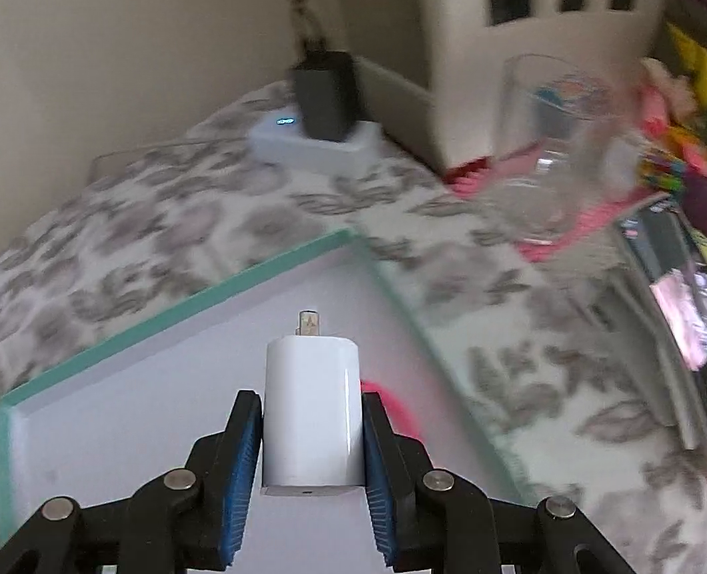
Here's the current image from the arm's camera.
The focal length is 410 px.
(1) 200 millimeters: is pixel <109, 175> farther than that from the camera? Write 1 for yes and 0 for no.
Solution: 1
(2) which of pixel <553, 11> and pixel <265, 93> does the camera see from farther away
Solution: Pixel <265, 93>.
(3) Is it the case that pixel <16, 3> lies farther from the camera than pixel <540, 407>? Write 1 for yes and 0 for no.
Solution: 1
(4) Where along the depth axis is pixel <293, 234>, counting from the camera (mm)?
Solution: 304 millimeters.
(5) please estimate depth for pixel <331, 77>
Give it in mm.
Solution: 270 millimeters.
